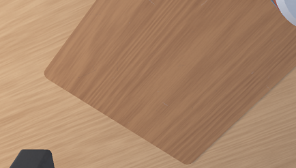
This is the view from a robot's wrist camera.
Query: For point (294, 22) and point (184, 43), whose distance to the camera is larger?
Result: point (184, 43)
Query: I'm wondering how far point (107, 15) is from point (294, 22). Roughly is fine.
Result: 19 cm
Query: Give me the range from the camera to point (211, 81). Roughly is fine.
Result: 36 cm
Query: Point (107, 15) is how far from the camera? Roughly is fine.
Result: 33 cm
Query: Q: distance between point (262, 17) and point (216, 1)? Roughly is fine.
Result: 5 cm
